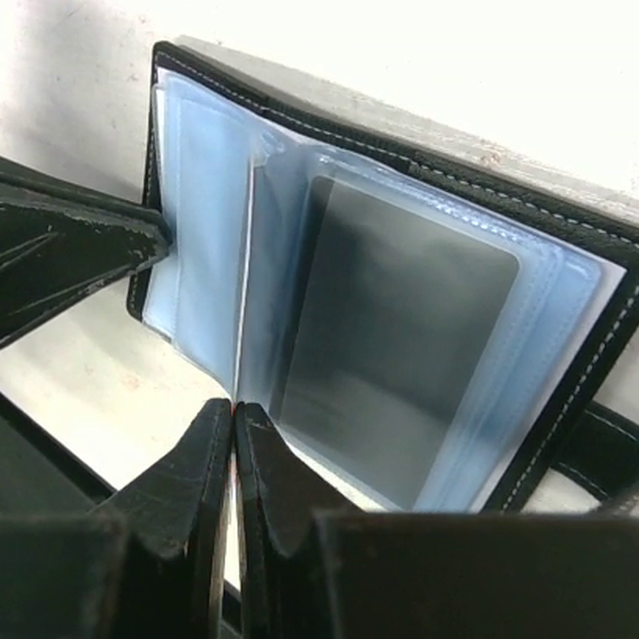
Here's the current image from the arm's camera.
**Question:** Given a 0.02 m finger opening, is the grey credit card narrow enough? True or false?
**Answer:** false

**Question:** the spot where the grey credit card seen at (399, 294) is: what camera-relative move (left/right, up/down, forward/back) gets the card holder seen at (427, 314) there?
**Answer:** left: 0.006 m, up: 0.005 m and forward: 0.004 m

